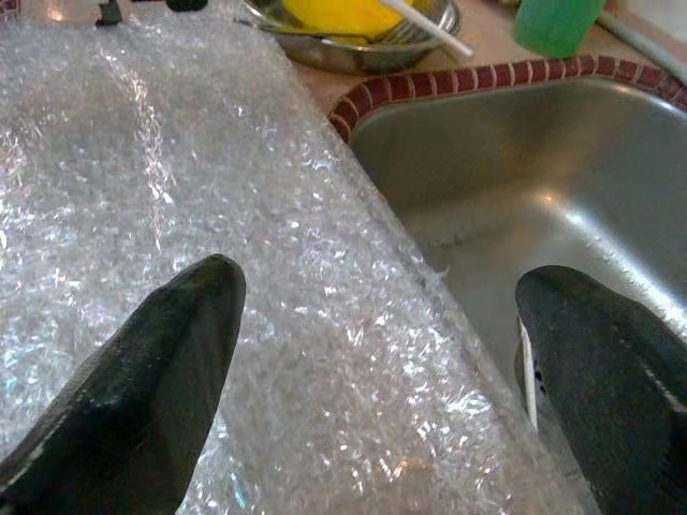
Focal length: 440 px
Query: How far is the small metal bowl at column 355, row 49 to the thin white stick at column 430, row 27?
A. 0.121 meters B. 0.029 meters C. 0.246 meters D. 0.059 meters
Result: D. 0.059 meters
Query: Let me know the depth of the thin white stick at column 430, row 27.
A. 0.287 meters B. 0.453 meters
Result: A. 0.287 meters
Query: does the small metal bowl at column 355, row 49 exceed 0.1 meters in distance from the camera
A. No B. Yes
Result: B. Yes
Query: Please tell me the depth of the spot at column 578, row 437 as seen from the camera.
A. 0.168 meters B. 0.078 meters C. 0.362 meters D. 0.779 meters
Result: B. 0.078 meters
